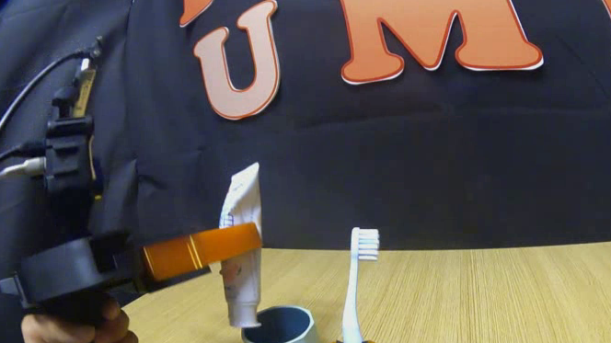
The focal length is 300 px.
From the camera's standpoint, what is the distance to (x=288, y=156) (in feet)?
2.239

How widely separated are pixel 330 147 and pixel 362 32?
0.278m

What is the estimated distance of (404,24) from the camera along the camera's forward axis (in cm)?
45.2

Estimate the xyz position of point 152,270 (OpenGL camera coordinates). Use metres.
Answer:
(-0.086, -0.056, -0.136)

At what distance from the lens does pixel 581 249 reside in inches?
13.90

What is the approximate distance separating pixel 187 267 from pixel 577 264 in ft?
1.868

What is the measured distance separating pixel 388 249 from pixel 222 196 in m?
0.464

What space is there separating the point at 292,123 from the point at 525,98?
1.551ft

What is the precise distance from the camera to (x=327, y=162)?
63.3 centimetres

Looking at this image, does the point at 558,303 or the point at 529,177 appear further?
the point at 529,177

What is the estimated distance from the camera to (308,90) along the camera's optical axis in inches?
23.83

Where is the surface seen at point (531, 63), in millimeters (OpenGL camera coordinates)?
(351, 226, -348)

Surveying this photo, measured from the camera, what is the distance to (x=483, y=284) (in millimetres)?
379

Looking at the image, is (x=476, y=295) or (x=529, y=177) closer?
(x=476, y=295)

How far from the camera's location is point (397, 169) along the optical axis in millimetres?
551

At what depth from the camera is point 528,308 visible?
0.907ft

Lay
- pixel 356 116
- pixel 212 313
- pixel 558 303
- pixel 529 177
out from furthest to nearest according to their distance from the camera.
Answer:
pixel 356 116, pixel 212 313, pixel 529 177, pixel 558 303

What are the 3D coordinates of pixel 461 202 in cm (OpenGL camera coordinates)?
(29.3, -5.9, -49.9)

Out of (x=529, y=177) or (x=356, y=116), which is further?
(x=356, y=116)

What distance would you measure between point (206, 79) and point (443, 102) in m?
0.608

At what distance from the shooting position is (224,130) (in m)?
0.767

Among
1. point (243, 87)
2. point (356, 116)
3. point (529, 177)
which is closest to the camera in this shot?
point (529, 177)

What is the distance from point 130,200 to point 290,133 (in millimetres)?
595
